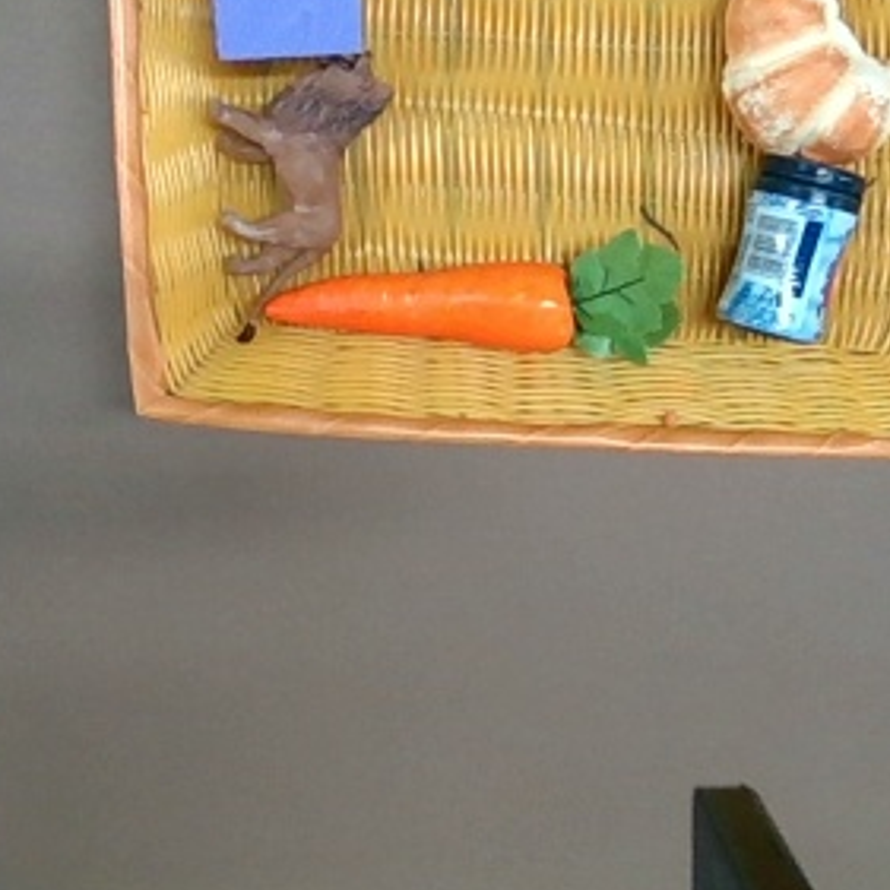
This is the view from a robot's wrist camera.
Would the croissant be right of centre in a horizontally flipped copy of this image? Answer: No
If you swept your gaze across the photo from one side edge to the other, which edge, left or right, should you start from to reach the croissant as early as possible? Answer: Right
